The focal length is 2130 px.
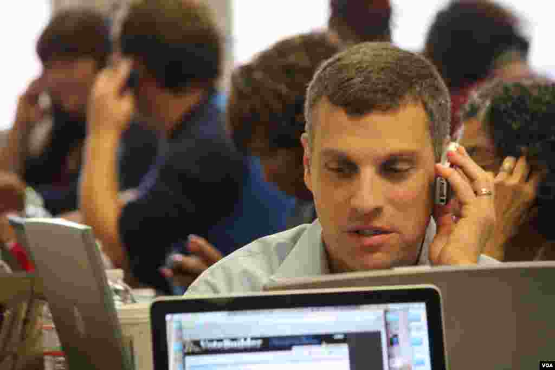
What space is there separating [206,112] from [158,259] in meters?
0.48

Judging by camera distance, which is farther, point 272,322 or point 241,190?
point 241,190

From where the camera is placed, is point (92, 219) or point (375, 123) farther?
point (92, 219)

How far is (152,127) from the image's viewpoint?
9.06m

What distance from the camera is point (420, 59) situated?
348 centimetres

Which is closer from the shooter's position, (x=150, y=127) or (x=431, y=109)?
(x=431, y=109)

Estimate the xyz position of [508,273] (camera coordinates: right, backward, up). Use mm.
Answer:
(284, -2618, -109)

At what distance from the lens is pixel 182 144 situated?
6369mm

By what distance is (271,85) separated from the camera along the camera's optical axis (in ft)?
17.4

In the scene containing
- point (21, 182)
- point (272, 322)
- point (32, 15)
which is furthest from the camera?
point (32, 15)

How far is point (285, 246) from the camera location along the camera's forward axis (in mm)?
3597

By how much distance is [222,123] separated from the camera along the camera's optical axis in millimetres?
6427

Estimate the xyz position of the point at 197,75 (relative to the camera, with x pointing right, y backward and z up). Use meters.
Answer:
(-0.25, -6.59, 0.34)

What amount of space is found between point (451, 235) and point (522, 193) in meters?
0.98

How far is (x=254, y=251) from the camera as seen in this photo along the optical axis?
11.7ft

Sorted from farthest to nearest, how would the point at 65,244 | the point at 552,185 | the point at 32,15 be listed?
the point at 32,15, the point at 552,185, the point at 65,244

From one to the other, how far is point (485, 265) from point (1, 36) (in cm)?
923

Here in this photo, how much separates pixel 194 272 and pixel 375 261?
2429mm

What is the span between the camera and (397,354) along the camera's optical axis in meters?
2.55

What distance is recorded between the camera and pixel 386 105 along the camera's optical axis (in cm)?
333

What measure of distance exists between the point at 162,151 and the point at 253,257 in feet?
10.6

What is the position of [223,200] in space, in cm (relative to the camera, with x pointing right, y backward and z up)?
(-16, -620, -4)

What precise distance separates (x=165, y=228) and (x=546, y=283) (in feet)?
12.5
